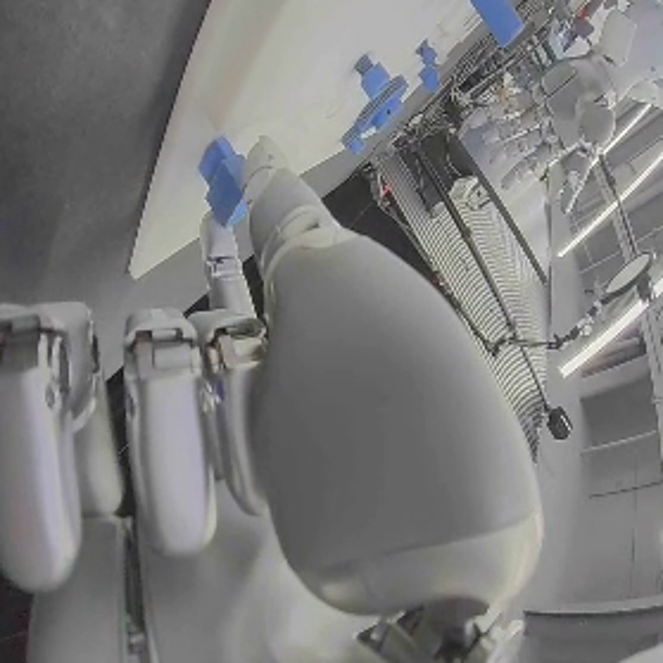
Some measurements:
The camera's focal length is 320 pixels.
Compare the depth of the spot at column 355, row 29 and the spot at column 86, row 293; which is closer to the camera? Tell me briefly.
Closer: the spot at column 355, row 29
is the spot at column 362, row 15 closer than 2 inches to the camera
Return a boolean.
false
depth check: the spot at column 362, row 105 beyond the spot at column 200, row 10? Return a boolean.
true
